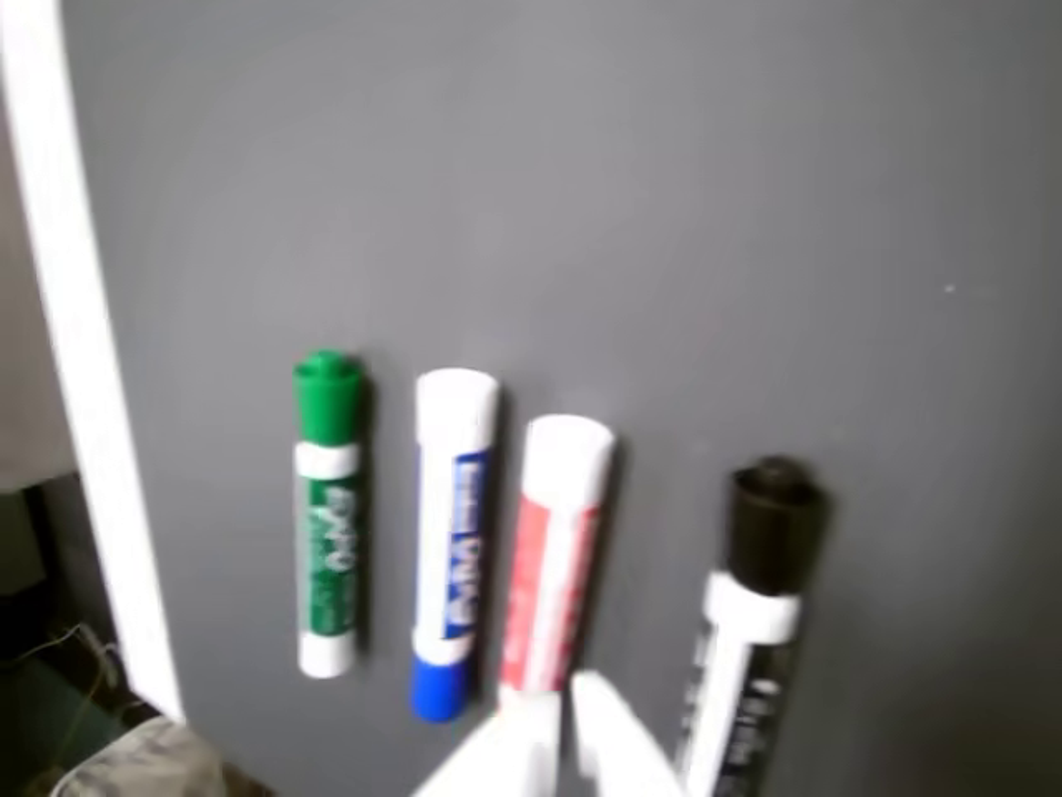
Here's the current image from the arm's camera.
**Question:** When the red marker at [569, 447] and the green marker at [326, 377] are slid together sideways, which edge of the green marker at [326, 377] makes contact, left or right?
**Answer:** right

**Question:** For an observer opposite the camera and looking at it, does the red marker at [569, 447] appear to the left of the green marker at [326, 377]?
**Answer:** yes

